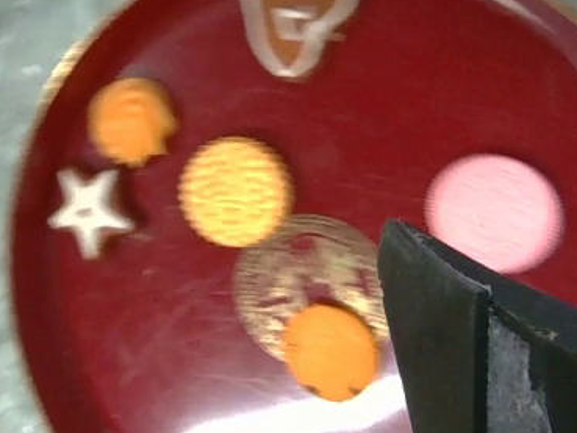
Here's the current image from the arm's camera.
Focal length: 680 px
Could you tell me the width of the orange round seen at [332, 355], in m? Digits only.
0.041

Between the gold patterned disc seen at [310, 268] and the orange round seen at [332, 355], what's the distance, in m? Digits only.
0.038

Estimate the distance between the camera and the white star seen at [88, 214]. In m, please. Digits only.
0.330

